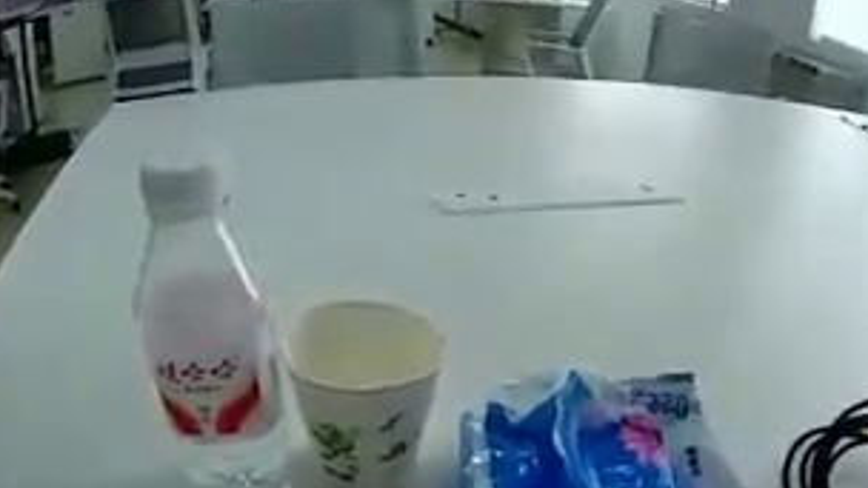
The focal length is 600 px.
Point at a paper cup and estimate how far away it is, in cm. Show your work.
Location: (364, 361)
Endpoints: (298, 398), (432, 398)
Apparent size = 432 − 298 = 134 px
Real size ≈ 5.9 cm
Distance from the camera = focal length × real size ÷ apparent size = 600 × 5.9 ÷ 134 = 26.4 cm
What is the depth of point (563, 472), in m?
0.274
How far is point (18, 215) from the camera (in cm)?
212.6
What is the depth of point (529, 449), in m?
0.299
